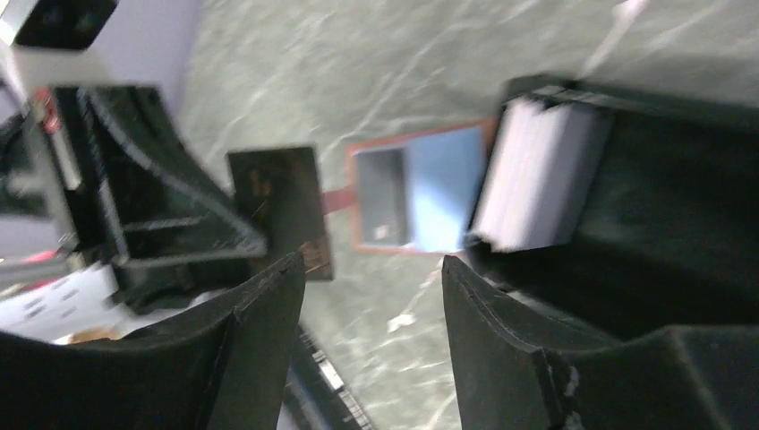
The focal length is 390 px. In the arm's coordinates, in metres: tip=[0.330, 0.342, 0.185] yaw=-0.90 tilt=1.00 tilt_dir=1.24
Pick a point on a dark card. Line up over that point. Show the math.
Dark card: pixel (275, 174)
Going straight down, the gripper lands at: (499, 232)
Gap right in the picture ≈ -0.094 m
Gap up in the picture ≈ 0.035 m
Picture right, in the arm's axes = (cos(yaw), sin(yaw)) = (cos(-0.90), sin(-0.90)) = (0.622, -0.783)
Picture up, in the arm's axes = (-sin(yaw), cos(yaw)) = (0.783, 0.622)
Move = gap right × picture right + gap up × picture up = -0.094 × (0.622, -0.783) + 0.035 × (0.783, 0.622) = (-0.031, 0.095) m
New position = tip + move = (0.330, 0.342) + (-0.031, 0.095) = (0.299, 0.437) m
Distance to move = √((-0.031)² + 0.095²) = 0.100 m
Lined up before moving (within 0.02 m)? 0.100 ≥ 0.02, so no
